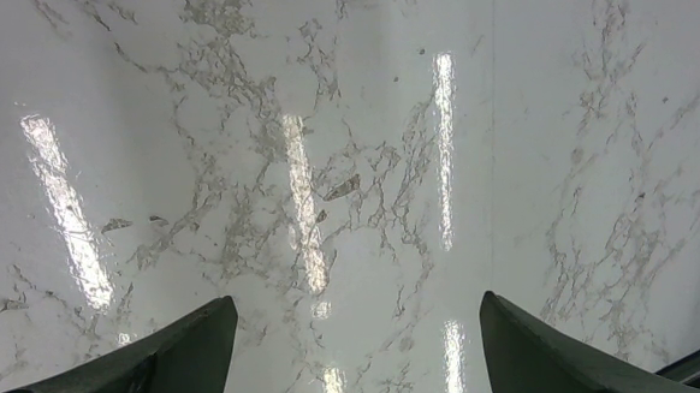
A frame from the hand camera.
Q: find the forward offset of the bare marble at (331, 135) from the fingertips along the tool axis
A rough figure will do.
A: 6 in
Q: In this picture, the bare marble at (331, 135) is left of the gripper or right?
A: left
